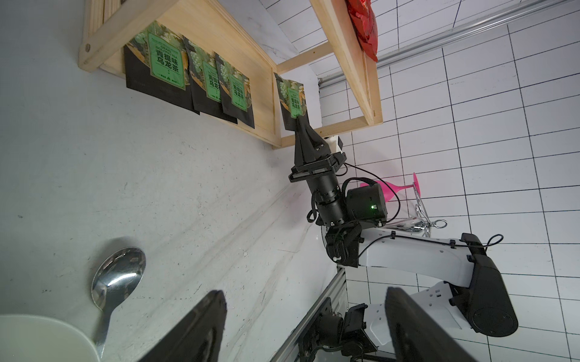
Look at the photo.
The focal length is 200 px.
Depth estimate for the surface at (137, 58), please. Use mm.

About 204 mm

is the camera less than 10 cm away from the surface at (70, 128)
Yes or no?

No

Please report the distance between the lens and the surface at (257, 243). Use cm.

About 37.8 cm

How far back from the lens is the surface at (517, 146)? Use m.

About 0.585 m

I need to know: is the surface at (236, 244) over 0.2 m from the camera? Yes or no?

Yes

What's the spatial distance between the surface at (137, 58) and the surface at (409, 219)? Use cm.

About 65.7 cm

